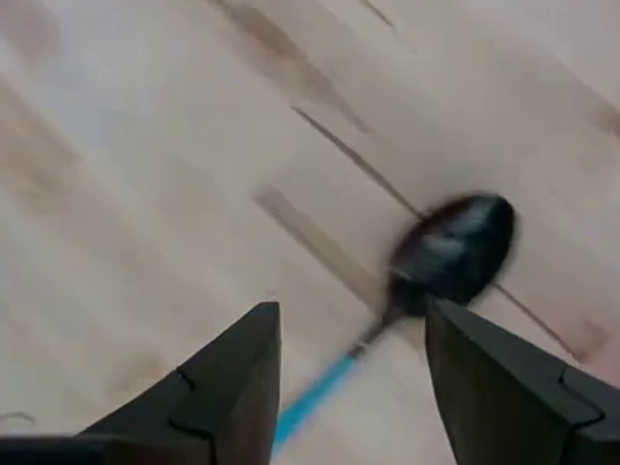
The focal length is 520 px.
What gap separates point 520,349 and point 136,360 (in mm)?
215

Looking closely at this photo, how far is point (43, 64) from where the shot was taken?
0.264 m

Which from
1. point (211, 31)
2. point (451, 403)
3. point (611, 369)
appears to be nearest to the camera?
point (451, 403)

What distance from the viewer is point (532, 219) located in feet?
0.720

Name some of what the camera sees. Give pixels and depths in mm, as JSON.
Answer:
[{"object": "blue-handled spoon", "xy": [435, 269], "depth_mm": 209}]

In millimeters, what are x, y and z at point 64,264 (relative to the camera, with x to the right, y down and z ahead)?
(-124, 16, 263)

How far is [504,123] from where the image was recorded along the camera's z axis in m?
0.221

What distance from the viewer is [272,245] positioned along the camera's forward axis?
242 millimetres

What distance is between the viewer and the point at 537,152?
0.717ft

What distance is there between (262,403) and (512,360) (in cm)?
3.9

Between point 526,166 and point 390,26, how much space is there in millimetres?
85

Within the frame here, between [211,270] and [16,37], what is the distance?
15.8 cm

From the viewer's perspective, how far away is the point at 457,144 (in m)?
0.225

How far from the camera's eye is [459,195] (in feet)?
0.739

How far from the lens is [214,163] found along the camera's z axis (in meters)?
0.247

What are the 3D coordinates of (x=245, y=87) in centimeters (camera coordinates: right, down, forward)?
(-3.0, -6.7, 24.3)

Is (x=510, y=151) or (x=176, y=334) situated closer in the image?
(x=510, y=151)

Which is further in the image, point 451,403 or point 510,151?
point 510,151
